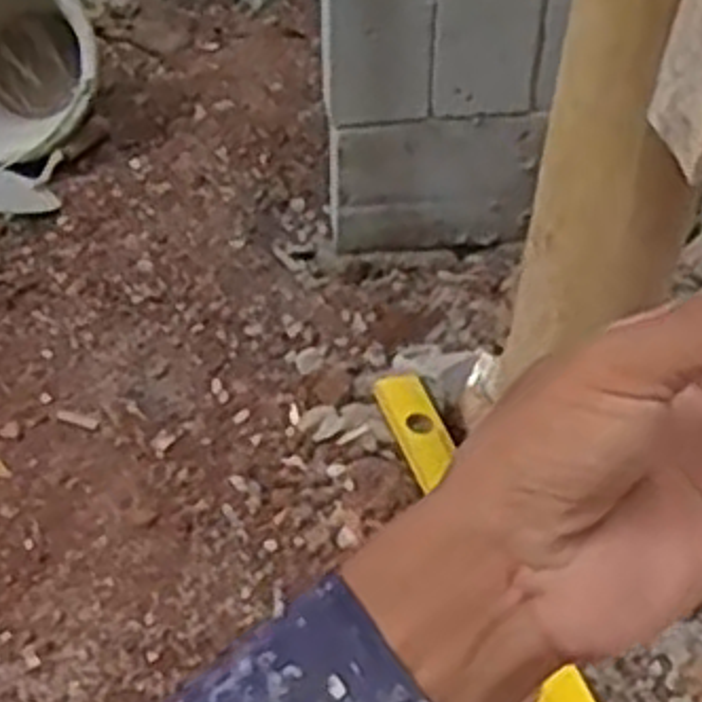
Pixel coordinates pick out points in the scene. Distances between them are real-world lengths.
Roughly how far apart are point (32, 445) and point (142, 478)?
0.125m

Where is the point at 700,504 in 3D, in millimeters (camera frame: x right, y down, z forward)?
(102, 45, 370)

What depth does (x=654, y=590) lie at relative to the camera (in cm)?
35.6

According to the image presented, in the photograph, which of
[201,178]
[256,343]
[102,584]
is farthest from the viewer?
[201,178]

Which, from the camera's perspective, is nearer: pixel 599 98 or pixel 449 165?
pixel 599 98

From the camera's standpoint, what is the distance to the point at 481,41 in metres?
1.328

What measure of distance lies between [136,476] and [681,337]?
921 millimetres

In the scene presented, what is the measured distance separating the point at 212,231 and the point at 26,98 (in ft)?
1.256

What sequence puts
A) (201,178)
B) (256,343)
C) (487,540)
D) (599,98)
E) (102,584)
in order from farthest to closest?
(201,178) > (256,343) > (102,584) > (599,98) > (487,540)

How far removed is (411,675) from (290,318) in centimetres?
104.4

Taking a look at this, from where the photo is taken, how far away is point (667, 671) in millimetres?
1176

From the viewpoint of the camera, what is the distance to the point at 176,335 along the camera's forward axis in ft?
4.422

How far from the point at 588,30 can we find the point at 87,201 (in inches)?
42.62

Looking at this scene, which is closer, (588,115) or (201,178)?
(588,115)

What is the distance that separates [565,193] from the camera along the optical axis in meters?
0.543

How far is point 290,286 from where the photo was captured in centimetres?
143.4

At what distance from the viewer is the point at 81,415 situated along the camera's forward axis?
125.3 cm

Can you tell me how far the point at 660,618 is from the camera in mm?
354

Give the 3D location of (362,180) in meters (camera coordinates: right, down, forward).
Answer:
(0.012, -0.202, 1.441)

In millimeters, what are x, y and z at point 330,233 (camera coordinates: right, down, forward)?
(-27, -148, 1525)

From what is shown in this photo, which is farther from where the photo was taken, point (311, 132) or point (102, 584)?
point (311, 132)

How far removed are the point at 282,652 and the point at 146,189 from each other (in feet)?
3.909

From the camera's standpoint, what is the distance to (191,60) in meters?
1.737
